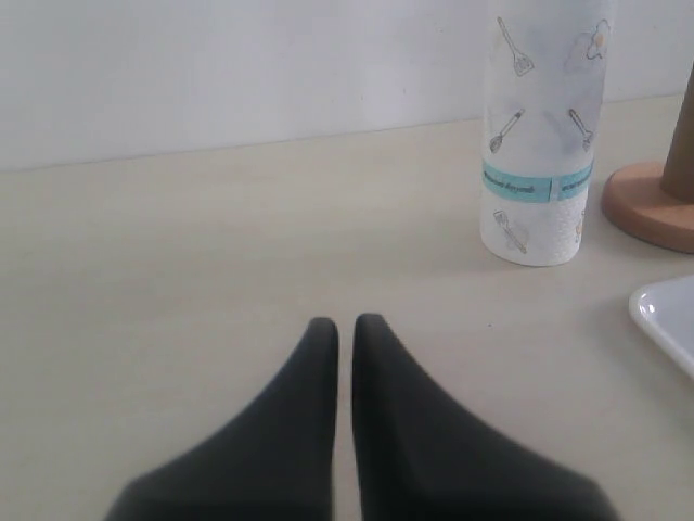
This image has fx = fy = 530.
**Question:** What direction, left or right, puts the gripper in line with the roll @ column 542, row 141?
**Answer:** right

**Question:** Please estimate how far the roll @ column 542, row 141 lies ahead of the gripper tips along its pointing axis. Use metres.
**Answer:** about 0.265 metres

